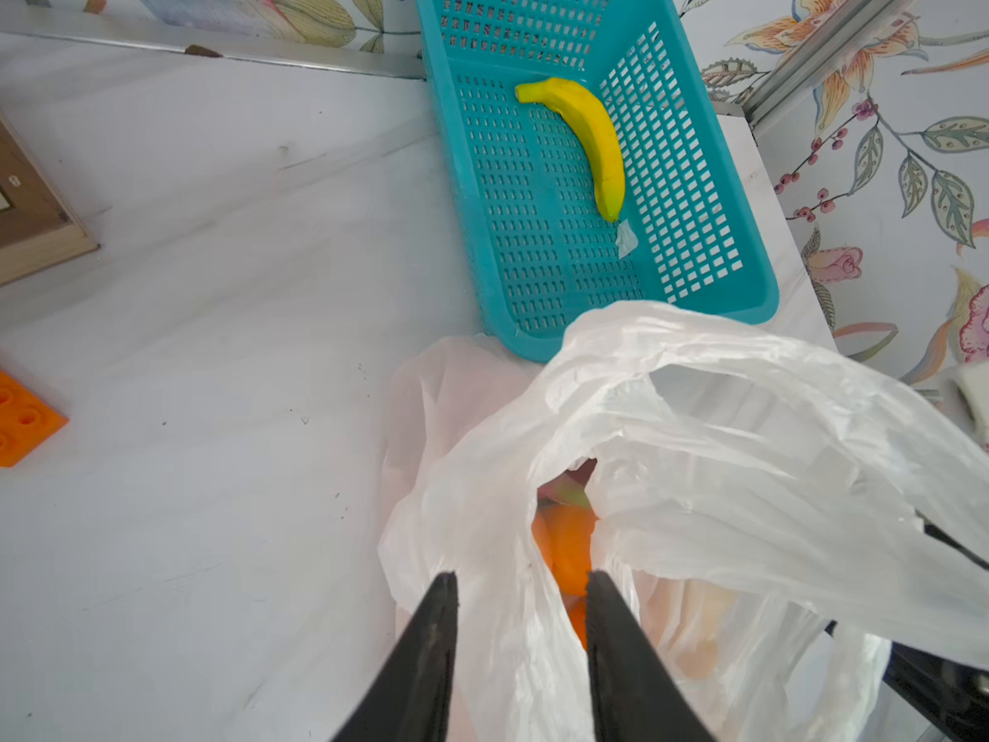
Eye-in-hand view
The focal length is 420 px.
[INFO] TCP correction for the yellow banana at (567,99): 5cm to the right, then 12cm up.
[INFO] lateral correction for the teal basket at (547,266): 3cm to the right.
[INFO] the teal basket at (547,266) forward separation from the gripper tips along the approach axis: 33cm.
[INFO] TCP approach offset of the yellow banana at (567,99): 43cm.
